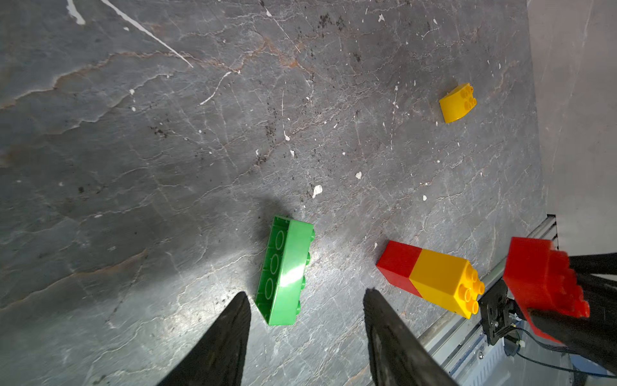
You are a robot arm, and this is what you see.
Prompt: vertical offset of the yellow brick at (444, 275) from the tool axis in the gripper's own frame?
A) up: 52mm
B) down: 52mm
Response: B) down: 52mm

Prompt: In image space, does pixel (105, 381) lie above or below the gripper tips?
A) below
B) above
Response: A) below

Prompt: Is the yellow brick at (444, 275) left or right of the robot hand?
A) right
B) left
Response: A) right

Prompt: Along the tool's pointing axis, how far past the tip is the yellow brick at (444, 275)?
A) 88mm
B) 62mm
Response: B) 62mm

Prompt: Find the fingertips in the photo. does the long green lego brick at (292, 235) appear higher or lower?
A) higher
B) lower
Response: A) higher

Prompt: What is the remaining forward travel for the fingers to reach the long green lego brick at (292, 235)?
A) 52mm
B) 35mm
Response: A) 52mm

